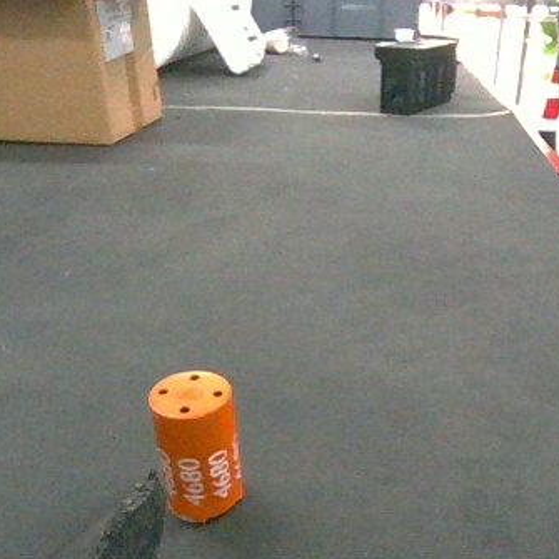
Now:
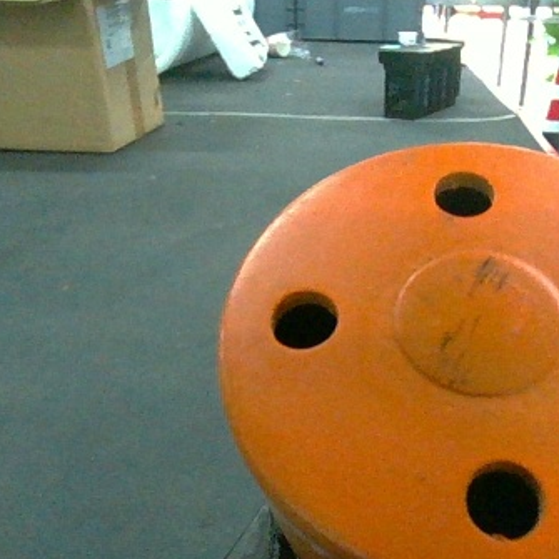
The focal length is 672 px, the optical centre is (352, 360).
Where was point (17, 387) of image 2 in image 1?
[21, 366]
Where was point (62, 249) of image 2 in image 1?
[63, 236]
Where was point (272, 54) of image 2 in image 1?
[270, 50]
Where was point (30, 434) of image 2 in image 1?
[35, 410]
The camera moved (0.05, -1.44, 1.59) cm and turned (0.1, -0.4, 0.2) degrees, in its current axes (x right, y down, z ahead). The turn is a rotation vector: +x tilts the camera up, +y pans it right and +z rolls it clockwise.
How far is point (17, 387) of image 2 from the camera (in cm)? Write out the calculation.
In image 1: (21, 366)
Lens distortion: small
Without the rotation = (21, 366) rotated by (-0.1, 0.4, -0.2) degrees = (27, 368)
Disparity in y = 368 - 387 = -19 px
Pixels from centre = 368 - 360 = 8 px
Depth = (focal length · move down - pixels from centre · move ahead) / disparity = (672 · (-1.44) - 8 · 1.59) / (-19) = (-967.68 - 12.72) / (-19) = -980.4 / (-19) = 51.6 cm
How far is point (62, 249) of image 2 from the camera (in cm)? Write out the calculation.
In image 1: (63, 236)
Lens distortion: small
Without the rotation = (63, 236) rotated by (-0.1, 0.4, -0.2) degrees = (68, 239)
Disparity in y = 239 - 249 = -10 px
Pixels from centre = 239 - 360 = -121 px
Depth = (focal length · move down - pixels from centre · move ahead) / disparity = (672 · (-1.44) - (-121) · 1.59) / (-10) = (-967.68 - (-192.39)) / (-10) = -775.29 / (-10) = 77.5 cm
